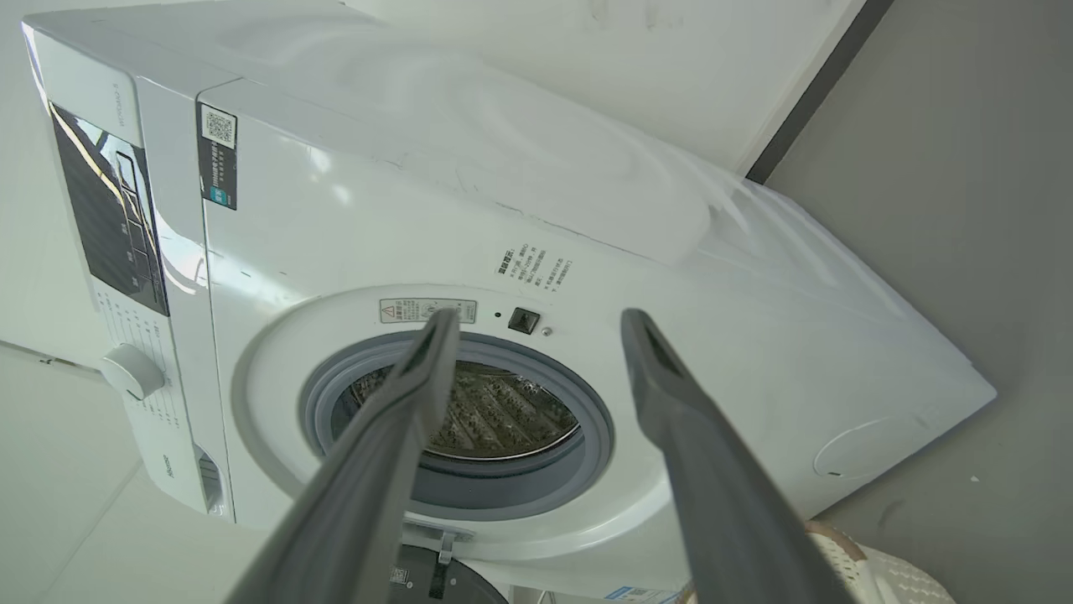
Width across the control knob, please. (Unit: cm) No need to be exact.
about 6 centimeters

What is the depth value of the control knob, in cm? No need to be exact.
about 38 centimeters

